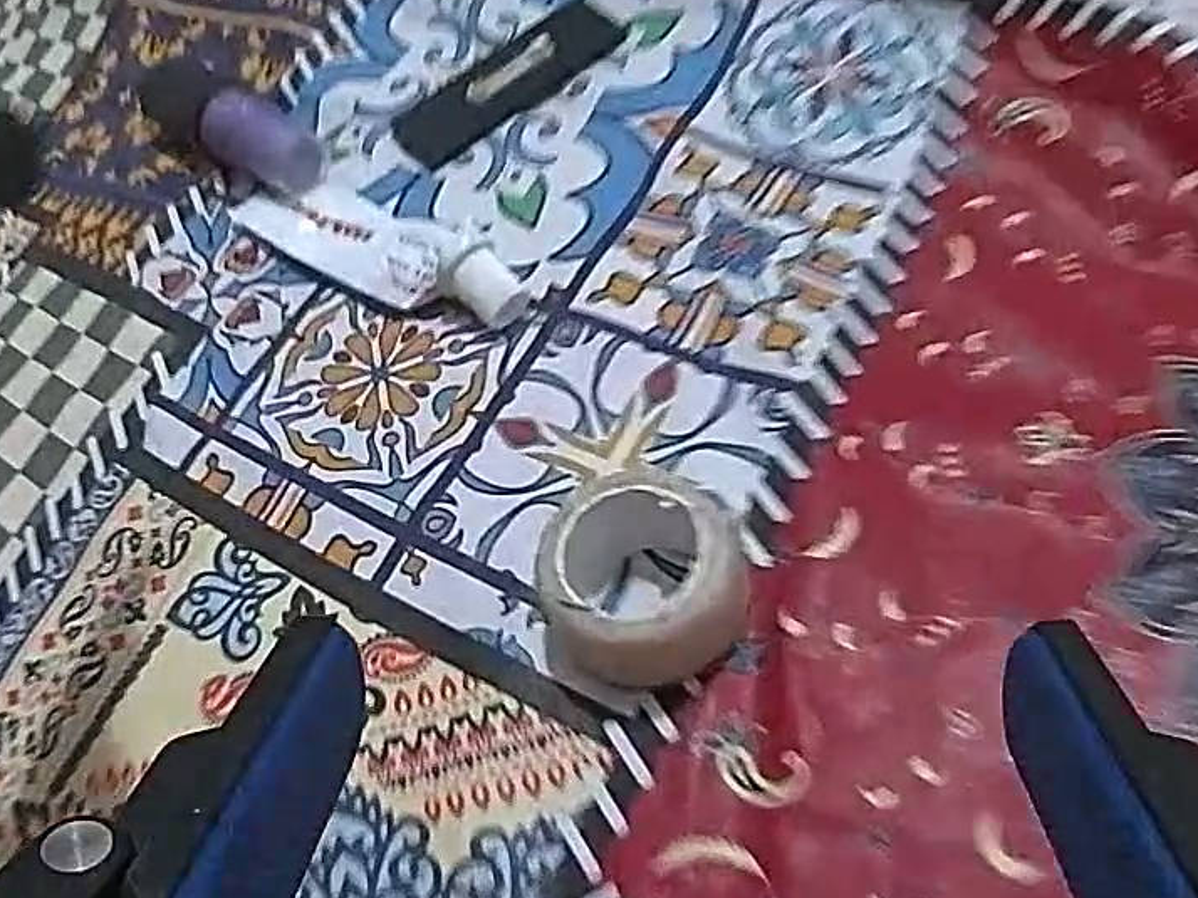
Measure the width of the near-empty tape roll at [625, 519] from the image. -> approximately 38 millimeters
